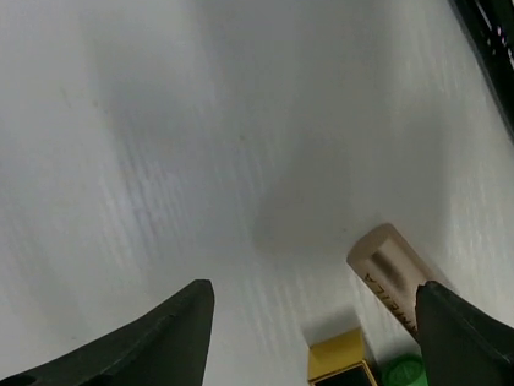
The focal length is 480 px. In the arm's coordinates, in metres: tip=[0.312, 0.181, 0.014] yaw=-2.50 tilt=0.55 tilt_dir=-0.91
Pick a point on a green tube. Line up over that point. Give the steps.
Green tube: pixel (404, 379)
Where the gripper would land: (314, 255)
Offset right in the image ≈ 0.033 m
Offset up in the image ≈ -0.045 m
Image right, in the arm's axes = (cos(yaw), sin(yaw)) = (cos(-2.50), sin(-2.50)) = (-0.801, -0.598)
Image up, in the arm's axes = (-sin(yaw), cos(yaw)) = (0.598, -0.801)
Move = offset right × image right + offset up × image up = 0.033 × (-0.801, -0.598) + (-0.045) × (0.598, -0.801) = (-0.053, 0.016) m
Goal = tip + move = (0.312, 0.181) + (-0.053, 0.016) = (0.259, 0.197) m
Length of the move = √((-0.053)² + 0.016²) = 0.055 m
Already lined up (within 0.02 m)? 0.055 ≥ 0.02, so no
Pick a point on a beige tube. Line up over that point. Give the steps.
Beige tube: pixel (382, 259)
Where the gripper would land: (314, 255)
Offset right in the image ≈ 0.022 m
Offset up in the image ≈ 0.006 m
Image right, in the arm's axes = (cos(yaw), sin(yaw)) = (cos(-2.50), sin(-2.50)) = (-0.801, -0.598)
Image up, in the arm's axes = (-sin(yaw), cos(yaw)) = (0.598, -0.801)
Move = offset right × image right + offset up × image up = 0.022 × (-0.801, -0.598) + 0.006 × (0.598, -0.801) = (-0.014, -0.018) m
Goal = tip + move = (0.312, 0.181) + (-0.014, -0.018) = (0.298, 0.163) m
Length of the move = √((-0.014)² + (-0.018)²) = 0.023 m
Already lined up (within 0.02 m)? 0.023 ≥ 0.02, so no
